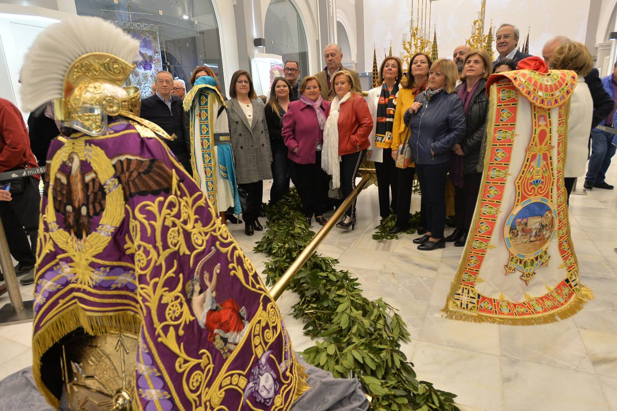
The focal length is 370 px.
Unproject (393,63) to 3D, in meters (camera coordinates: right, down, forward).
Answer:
(0.85, -1.42, 3.67)

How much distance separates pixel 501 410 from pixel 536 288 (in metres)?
1.04

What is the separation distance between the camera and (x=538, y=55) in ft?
37.5

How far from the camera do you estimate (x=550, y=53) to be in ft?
9.62

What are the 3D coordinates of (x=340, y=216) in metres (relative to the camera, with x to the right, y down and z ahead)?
(0.28, 0.10, 3.26)

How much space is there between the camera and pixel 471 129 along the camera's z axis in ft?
10.1

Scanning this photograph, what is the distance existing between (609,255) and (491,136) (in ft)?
6.36

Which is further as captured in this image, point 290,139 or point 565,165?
point 290,139

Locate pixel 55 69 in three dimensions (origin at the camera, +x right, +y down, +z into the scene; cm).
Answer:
(-65, -35, 94)

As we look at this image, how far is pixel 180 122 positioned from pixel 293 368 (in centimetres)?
309

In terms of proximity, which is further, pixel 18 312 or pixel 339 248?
pixel 339 248

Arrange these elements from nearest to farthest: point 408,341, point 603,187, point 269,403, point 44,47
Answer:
point 44,47, point 269,403, point 408,341, point 603,187

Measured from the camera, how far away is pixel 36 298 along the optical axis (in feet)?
3.55

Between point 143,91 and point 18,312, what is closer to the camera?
point 18,312

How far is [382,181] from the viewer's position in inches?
161

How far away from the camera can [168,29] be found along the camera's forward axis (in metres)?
7.18

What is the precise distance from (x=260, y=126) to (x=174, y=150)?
92 cm

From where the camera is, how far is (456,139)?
9.79 ft

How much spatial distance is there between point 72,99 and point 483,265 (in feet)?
7.66

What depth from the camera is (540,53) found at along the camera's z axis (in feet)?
37.4

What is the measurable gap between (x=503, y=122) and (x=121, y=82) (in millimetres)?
2101

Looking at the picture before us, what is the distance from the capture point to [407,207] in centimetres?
385

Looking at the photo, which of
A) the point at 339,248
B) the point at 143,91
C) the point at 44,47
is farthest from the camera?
the point at 143,91
